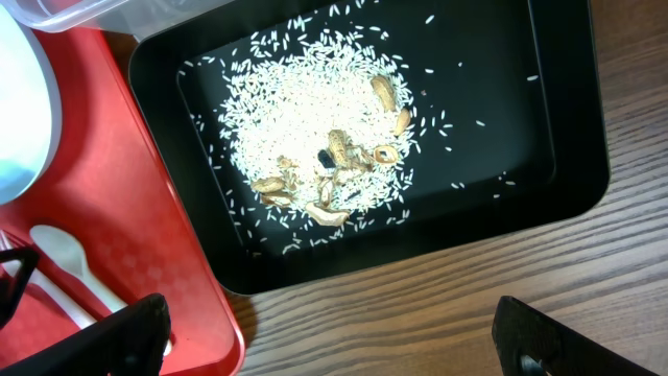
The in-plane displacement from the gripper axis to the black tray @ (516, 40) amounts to 121 millimeters right and 68 millimeters up.
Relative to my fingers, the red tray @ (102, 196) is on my left.
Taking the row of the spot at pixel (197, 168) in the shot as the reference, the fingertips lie below it.
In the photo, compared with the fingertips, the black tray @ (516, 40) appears higher.
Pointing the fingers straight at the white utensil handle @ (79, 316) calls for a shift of 233 millimeters left and 166 millimeters down.
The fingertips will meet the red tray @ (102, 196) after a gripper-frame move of 193 millimeters left, 53 millimeters down and 180 millimeters forward.
